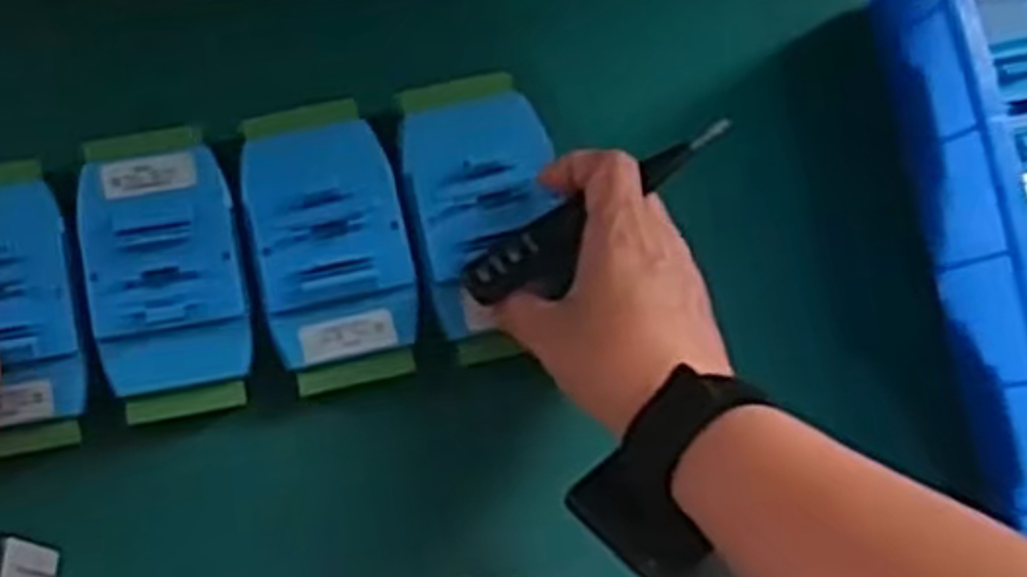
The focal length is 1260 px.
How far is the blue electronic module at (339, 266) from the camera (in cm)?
54.0
